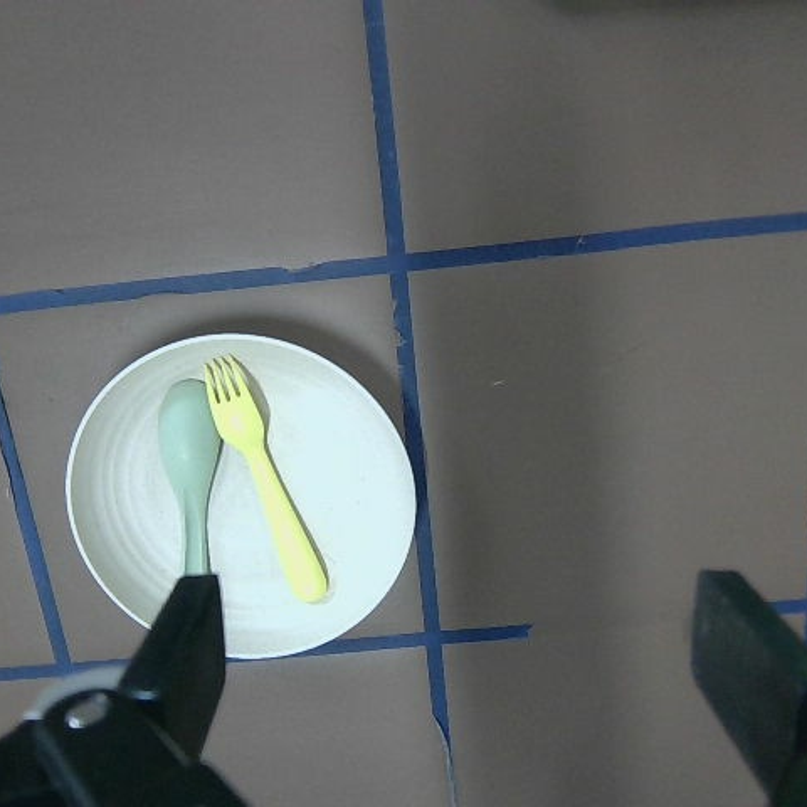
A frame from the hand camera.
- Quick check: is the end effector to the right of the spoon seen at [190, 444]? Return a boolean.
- true
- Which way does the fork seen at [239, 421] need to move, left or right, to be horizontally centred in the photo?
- right
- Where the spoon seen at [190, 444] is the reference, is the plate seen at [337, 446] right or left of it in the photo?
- right
